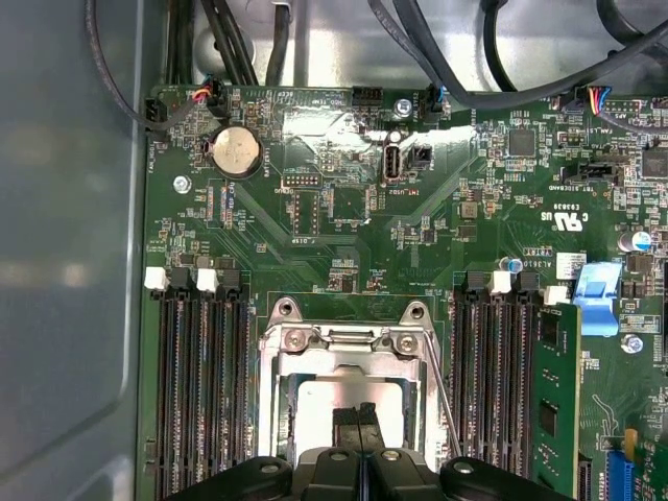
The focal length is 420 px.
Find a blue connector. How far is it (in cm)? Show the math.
Position in the image: (595, 294)
Opposite edges: (594, 335), (598, 263)
Apparent size = √((598 − 594)² + (335 − 263)²) = 72 px
True size ≈ 3.0 cm
Distance from the camera = focal length × true size ÷ apparent size = 420 × 3.0 ÷ 72 = 17.5 cm
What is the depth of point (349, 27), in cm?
19.3
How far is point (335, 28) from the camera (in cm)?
19.4
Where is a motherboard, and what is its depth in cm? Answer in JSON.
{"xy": [332, 229], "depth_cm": 17.8}
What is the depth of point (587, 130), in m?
0.18
